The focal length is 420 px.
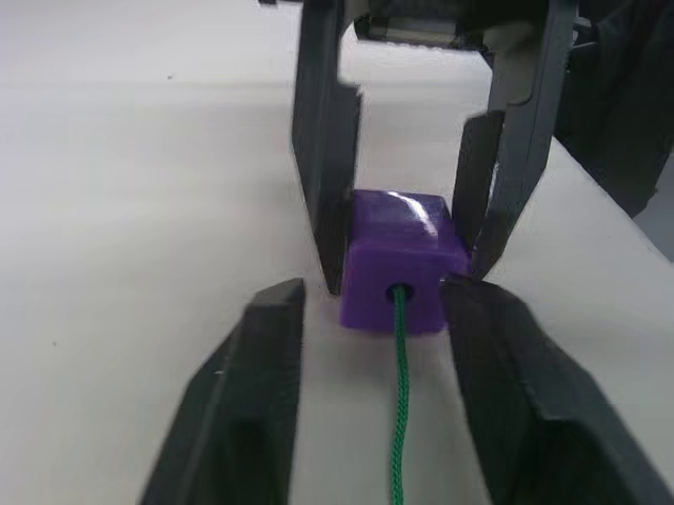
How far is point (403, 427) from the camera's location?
9.5cm

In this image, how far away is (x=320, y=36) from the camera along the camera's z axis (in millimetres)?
91

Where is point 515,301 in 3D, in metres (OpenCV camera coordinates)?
(0.033, 0.009, 0.077)

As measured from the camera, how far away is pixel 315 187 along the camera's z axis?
0.100m

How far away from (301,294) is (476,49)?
0.080 m

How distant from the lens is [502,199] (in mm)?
97

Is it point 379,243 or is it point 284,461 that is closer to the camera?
point 284,461

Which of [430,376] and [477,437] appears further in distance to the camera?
[430,376]

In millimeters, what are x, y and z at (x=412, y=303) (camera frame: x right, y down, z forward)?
(19, 13, 106)

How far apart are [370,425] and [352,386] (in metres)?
0.012

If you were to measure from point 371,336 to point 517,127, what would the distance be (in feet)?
0.213

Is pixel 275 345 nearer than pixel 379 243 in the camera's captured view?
Yes

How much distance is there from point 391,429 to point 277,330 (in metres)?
0.046

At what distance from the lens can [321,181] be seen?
0.100 metres

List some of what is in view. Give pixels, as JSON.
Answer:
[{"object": "lace", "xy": [402, 401]}]

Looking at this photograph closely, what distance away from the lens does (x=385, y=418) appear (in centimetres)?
9.9

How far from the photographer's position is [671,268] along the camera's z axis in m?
0.142

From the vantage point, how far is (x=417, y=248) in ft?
0.322
